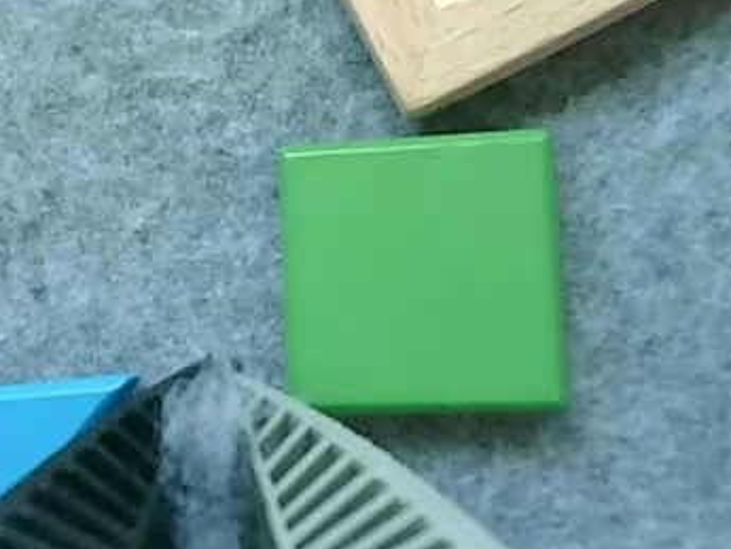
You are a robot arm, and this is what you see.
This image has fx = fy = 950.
distance from camera to the green square at (424, 270) (centimeters) = 12.2
estimated depth of the surface at (645, 399) (centimeters) = 12.9
distance from camera to the surface at (96, 240) (centimeters) = 13.4
distance between the surface at (168, 68) and the green square at (424, 270) (centimeters) = 4.7
lens-to-surface at (435, 90) distance (centimeters) = 12.5
depth of the surface at (426, 185) (centimeters) = 12.2
camera depth of the surface at (628, 329) (centimeters) = 12.9
the surface at (168, 68) z-depth (centimeters) = 13.4
